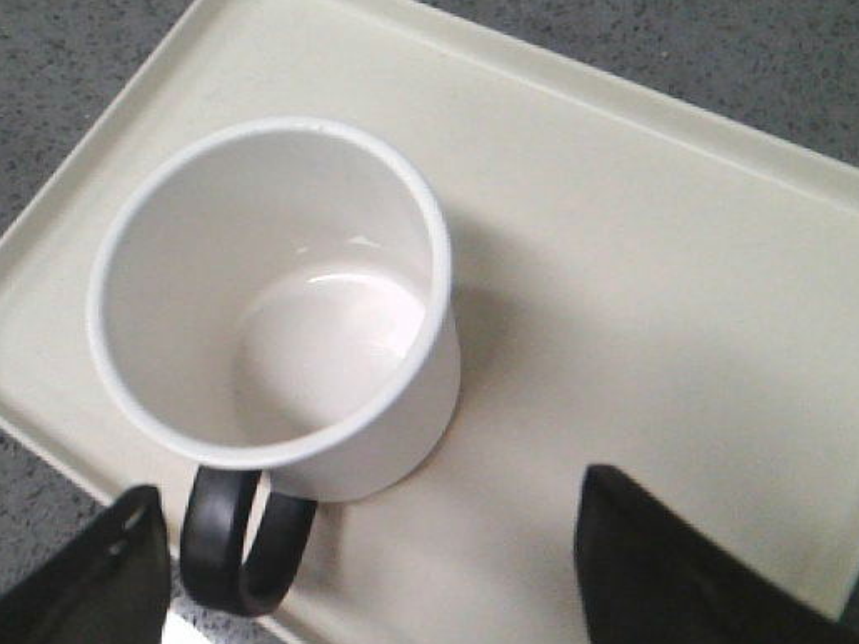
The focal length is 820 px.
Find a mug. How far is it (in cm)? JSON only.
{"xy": [272, 327], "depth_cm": 29.7}
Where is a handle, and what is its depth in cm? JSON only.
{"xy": [231, 583], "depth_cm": 19.9}
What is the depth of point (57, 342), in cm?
31.1
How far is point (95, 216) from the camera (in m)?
0.329
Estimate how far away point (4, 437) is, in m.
0.301
